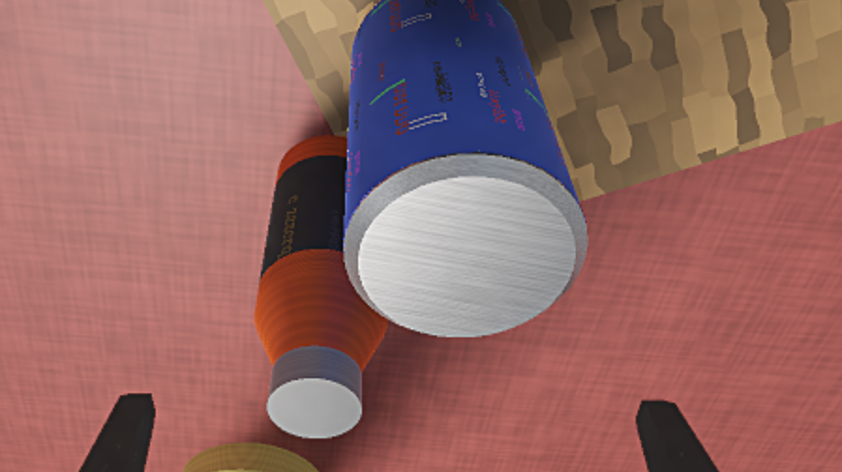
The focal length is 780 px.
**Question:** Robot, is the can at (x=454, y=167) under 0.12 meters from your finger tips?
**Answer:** Yes.

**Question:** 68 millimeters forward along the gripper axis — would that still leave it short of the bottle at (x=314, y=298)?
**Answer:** Yes.

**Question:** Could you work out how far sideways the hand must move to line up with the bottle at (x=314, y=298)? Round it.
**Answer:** About 0.02 meters left.

